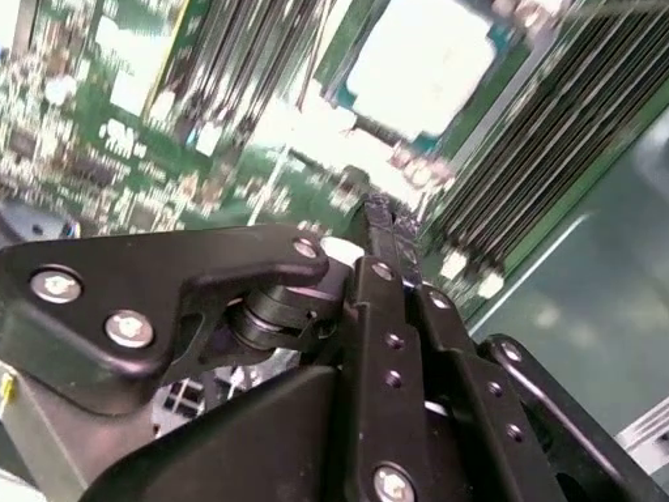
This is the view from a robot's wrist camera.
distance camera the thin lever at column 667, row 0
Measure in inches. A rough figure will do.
7 inches
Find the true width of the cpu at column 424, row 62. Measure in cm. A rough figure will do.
4 centimetres
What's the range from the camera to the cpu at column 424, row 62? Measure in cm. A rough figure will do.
19 centimetres
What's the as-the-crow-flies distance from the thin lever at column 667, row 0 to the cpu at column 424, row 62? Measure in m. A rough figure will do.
0.09 metres
